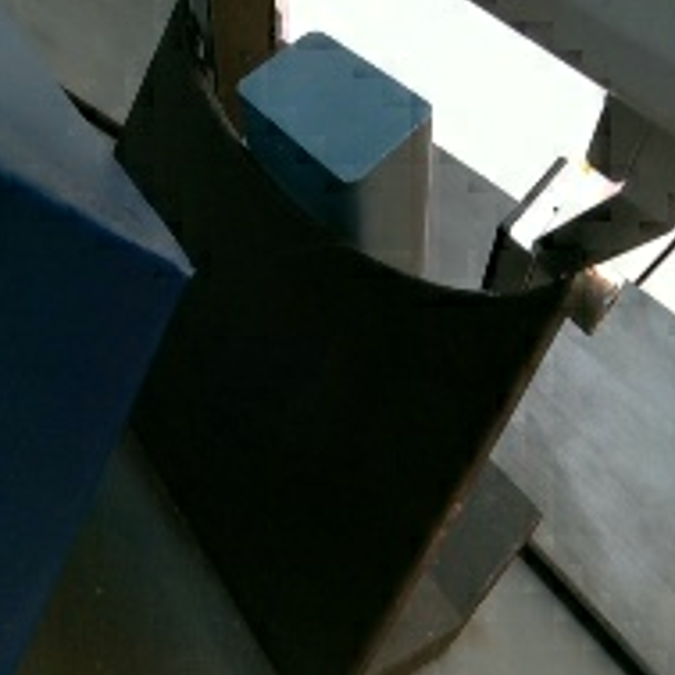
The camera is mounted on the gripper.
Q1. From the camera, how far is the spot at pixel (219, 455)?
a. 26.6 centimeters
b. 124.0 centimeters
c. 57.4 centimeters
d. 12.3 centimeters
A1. d. 12.3 centimeters

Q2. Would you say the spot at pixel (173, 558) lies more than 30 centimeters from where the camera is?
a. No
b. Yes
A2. a. No

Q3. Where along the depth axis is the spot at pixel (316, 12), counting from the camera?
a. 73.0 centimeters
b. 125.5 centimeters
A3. a. 73.0 centimeters

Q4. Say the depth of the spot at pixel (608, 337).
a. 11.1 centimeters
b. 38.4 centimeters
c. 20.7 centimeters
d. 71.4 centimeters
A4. b. 38.4 centimeters

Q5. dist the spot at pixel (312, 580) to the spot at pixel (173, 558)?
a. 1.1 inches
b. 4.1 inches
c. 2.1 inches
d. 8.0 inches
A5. a. 1.1 inches

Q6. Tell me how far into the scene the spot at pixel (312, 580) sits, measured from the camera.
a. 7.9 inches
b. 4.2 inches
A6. b. 4.2 inches

